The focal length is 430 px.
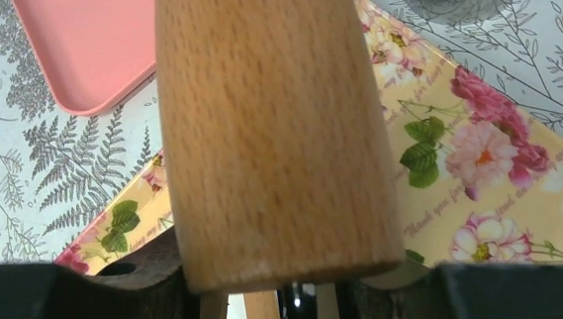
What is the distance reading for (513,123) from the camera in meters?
0.20

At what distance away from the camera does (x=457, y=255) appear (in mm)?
202

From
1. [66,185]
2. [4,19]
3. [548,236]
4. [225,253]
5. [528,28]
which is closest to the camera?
[225,253]

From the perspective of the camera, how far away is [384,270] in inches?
2.87

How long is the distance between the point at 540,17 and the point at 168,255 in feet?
0.73

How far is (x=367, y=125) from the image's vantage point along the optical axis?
7.3 centimetres

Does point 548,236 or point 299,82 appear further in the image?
point 548,236

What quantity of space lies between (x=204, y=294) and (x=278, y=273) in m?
0.02

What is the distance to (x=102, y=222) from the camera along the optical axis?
0.842 feet

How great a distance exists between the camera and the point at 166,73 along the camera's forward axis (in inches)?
2.92

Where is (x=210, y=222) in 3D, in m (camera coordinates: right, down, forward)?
(-0.011, 0.010, 0.068)

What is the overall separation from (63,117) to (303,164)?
0.943ft

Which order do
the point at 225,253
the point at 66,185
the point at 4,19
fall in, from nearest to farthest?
the point at 225,253
the point at 66,185
the point at 4,19

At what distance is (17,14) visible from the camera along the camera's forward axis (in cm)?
34.6

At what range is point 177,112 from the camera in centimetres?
7.2

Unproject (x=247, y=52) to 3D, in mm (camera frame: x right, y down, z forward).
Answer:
(-6, -17, 69)

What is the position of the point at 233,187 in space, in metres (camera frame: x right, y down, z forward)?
(-0.008, 0.004, 0.067)

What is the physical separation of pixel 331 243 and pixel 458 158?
168mm

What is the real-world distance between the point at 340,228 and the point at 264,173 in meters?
0.01

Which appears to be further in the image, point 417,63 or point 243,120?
point 417,63

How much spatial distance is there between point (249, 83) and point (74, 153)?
10.40 inches

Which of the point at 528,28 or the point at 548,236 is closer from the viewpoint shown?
the point at 548,236

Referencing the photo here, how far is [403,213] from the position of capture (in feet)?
0.70
